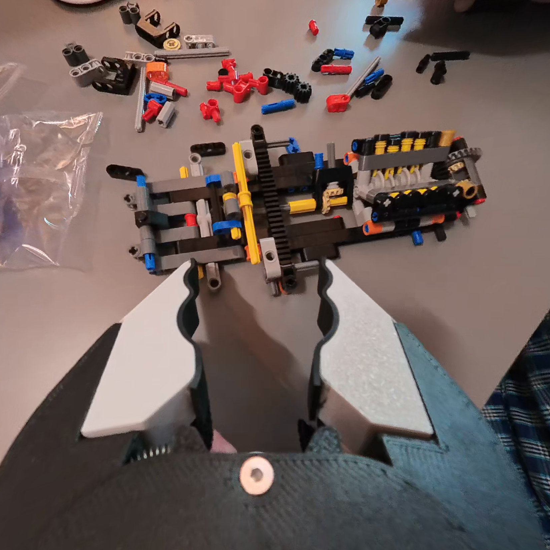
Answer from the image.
The point at x=295, y=43 sits 22.7 cm from the camera.
The point at x=525, y=140 has a depth from the camera of 21.7 cm.
Relative to the camera, the point at x=103, y=251 sits at a depth of 15.4 cm.
